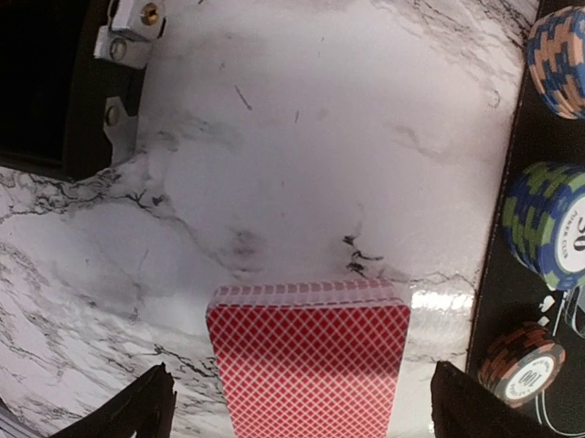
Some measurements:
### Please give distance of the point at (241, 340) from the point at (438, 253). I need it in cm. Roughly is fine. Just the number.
7

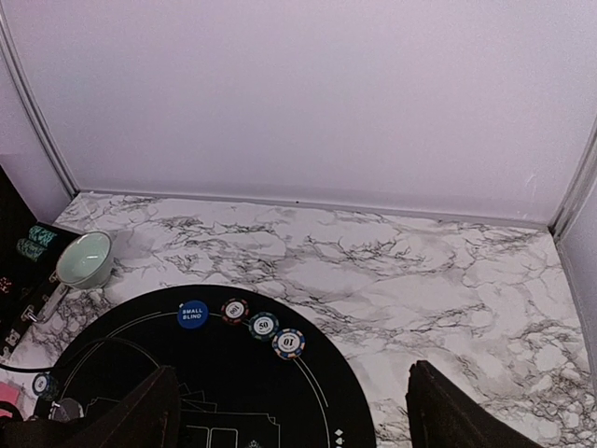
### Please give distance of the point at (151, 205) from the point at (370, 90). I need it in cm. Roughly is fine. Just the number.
50

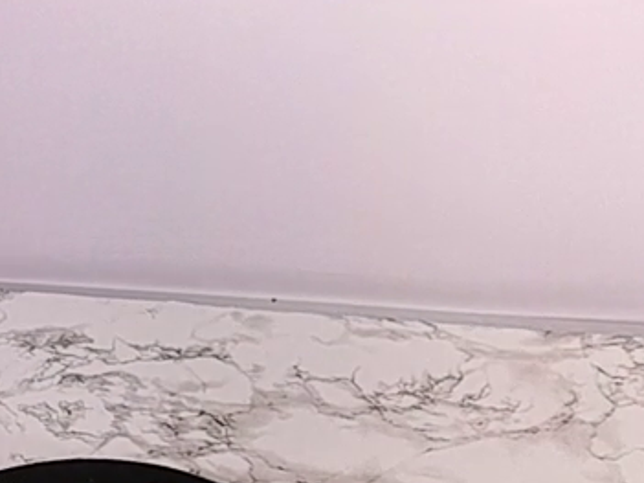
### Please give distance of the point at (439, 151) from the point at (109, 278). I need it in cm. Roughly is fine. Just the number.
37

